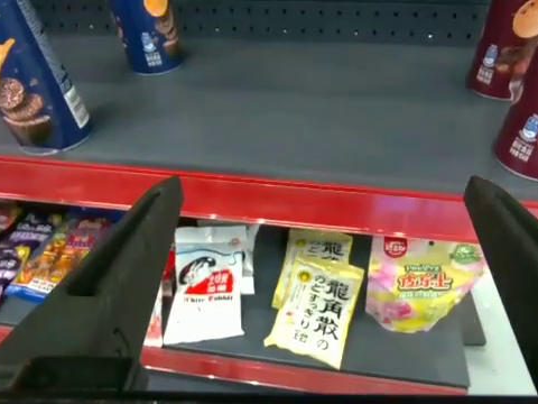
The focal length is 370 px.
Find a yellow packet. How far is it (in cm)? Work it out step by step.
Location: (311, 326)
Endpoints: (302, 354), (331, 261)
Apparent size = sqrt((331 - 302)**2 + (354 - 261)**2) = 97 px
True size ~ 18.2 cm
Distance = focal length * true size / apparent size = 370 * 18.2 / 97 = 69.4 cm
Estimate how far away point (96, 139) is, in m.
0.347
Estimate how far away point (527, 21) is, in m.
0.336
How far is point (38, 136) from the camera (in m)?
0.307
